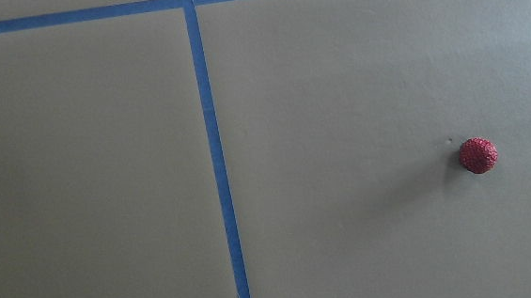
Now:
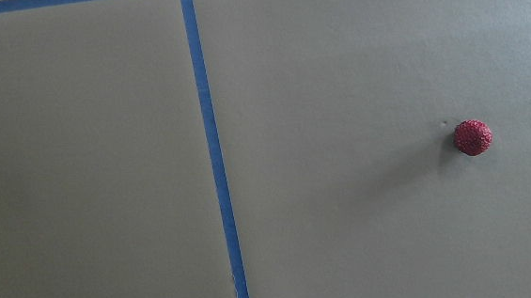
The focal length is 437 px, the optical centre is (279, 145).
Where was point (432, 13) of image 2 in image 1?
[437, 30]
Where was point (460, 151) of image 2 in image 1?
[465, 169]
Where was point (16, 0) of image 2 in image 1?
[21, 19]
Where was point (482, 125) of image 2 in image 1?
[488, 144]
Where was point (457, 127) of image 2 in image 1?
[462, 145]
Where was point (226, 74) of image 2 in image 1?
[231, 93]
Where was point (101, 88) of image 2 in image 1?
[106, 107]
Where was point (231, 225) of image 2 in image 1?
[236, 244]
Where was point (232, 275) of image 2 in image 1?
[237, 295]
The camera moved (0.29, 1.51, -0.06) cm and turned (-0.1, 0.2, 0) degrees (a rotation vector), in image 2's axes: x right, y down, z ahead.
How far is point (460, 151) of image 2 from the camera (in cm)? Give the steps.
In image 1: (465, 169)
Lens distortion: small
With the camera's turn undone = (465, 169) rotated by (0.1, -0.2, 0) degrees = (463, 168)
Disparity in y = 168 - 151 = 17 px
Pixels from centre = 168 - 145 = 23 px
Depth = (focal length * move down - pixels from centre * move ahead) / disparity = (437 * 1.51 - 23 * (-0.06)) / 17 = (659.87 - (-1.38)) / 17 = 661.25 / 17 = 38.9 cm
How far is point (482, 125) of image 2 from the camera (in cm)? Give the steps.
In image 1: (488, 144)
Lens distortion: small
With the camera's turn undone = (488, 144) rotated by (0.1, -0.2, 0) degrees = (486, 143)
Disparity in y = 143 - 125 = 18 px
Pixels from centre = 143 - 145 = -2 px
Depth = (focal length * move down - pixels from centre * move ahead) / disparity = (437 * 1.51 - (-2) * (-0.06)) / 18 = (659.87 - 0.12) / 18 = 659.75 / 18 = 36.7 cm
